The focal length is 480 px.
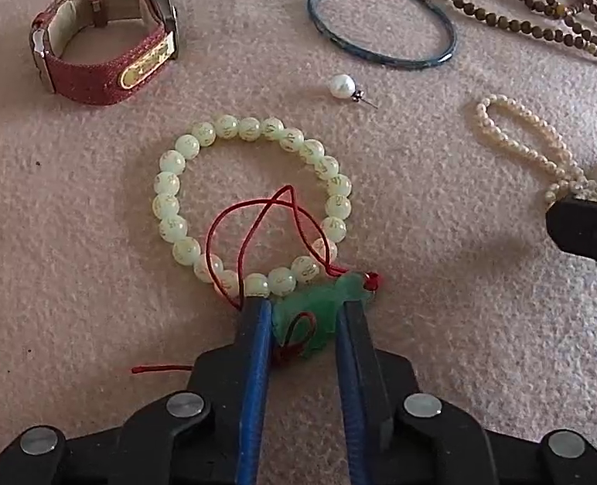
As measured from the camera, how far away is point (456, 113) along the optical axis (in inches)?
6.77

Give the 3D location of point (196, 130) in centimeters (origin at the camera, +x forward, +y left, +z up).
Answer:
(14.6, 3.3, 3.5)

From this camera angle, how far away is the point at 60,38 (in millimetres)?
159

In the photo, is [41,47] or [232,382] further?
[41,47]

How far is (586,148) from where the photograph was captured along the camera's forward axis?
0.574 feet

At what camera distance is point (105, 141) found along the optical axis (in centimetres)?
14.5

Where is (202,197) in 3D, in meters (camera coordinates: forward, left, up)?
(0.140, 0.029, 0.013)

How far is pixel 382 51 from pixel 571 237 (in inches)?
4.14

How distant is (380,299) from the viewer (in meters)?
0.132

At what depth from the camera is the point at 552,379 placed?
0.413 feet

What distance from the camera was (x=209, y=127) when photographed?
14.7cm

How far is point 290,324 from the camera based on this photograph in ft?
0.404

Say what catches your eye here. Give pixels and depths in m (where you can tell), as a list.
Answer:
- pale bead bracelet (252, 201)
- green jade pendant (319, 305): 0.126 m

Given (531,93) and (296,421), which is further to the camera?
(531,93)

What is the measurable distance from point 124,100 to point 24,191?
4.8cm

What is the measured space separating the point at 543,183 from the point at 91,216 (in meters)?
0.156

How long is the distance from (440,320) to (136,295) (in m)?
0.084
